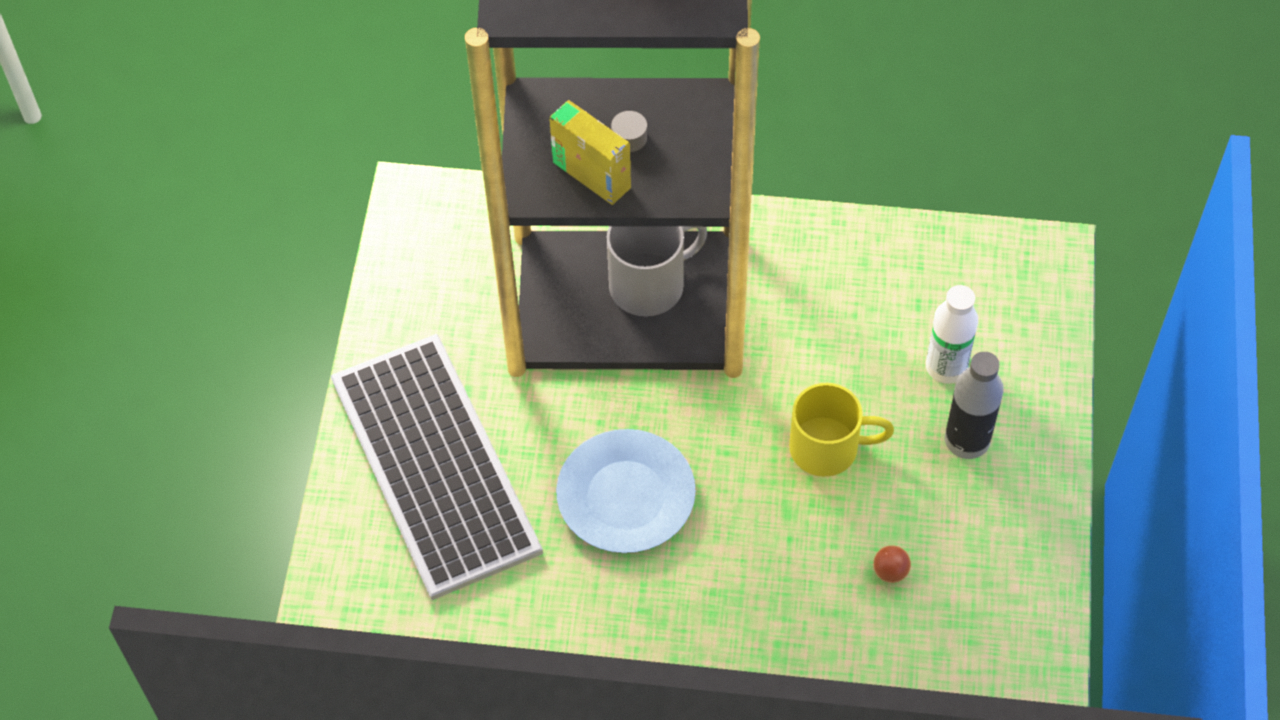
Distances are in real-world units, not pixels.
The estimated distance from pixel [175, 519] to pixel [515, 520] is 92 centimeters.
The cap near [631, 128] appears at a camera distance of 225 centimeters.
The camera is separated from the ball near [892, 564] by 231 centimeters.
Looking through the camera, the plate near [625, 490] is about 240 centimeters away.
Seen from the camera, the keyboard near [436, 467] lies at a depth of 240 centimeters.
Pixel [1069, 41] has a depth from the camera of 355 centimeters.
